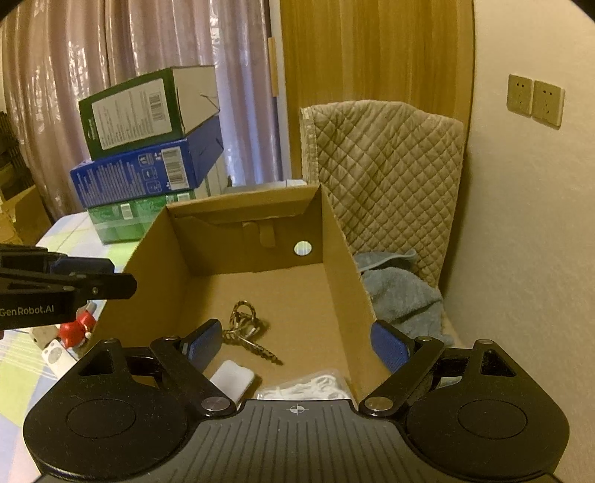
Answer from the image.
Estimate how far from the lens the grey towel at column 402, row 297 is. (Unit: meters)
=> 0.601
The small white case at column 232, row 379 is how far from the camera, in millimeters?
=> 259
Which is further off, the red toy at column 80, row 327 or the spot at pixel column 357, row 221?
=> spot at pixel column 357, row 221
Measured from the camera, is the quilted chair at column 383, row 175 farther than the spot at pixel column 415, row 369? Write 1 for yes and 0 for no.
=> 1
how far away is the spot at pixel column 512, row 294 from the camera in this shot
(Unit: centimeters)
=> 53.2
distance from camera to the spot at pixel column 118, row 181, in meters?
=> 0.426
